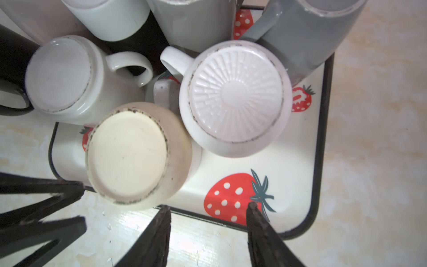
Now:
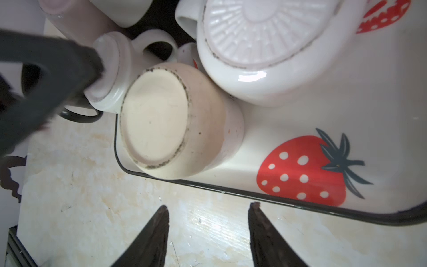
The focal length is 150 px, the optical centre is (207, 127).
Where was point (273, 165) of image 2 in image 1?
[217, 192]
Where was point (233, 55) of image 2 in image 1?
[208, 124]
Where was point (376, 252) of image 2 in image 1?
hidden
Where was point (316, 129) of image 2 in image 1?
[251, 169]
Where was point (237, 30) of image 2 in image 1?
[214, 105]
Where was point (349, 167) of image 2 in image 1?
[265, 199]
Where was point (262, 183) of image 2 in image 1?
[208, 206]
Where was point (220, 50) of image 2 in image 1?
[199, 116]
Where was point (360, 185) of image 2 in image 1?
[269, 212]
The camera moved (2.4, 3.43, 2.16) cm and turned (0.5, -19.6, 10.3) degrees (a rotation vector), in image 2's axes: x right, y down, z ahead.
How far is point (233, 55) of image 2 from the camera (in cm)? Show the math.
Match in image 1: (208, 124)
Lens distortion: small, but non-square pixels can throw off triangulation
Estimated depth ~ 8.8 cm
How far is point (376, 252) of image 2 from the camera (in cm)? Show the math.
Match in image 1: hidden, so can't triangulate
Estimated depth ~ 12.0 cm
